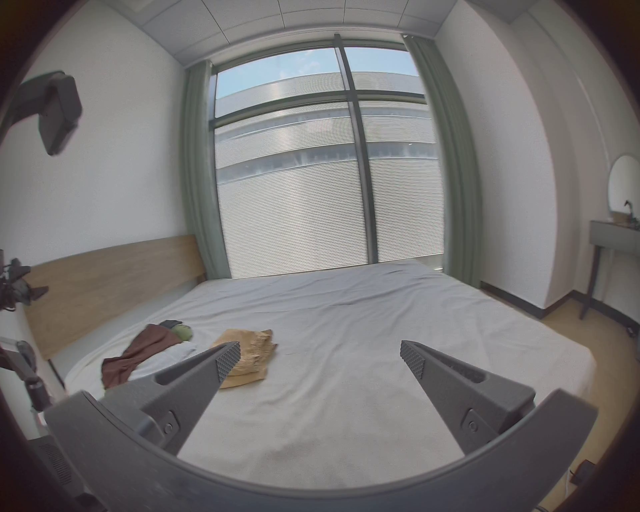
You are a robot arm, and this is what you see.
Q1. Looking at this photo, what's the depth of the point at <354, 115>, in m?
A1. 1.284 metres

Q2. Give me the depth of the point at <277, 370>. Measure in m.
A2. 0.451 metres

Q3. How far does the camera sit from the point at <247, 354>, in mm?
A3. 478 millimetres

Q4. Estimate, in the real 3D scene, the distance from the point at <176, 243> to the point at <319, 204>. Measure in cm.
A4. 129.8 centimetres

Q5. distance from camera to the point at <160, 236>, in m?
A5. 1.076 metres

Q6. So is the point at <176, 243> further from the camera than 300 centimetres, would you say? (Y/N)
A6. N

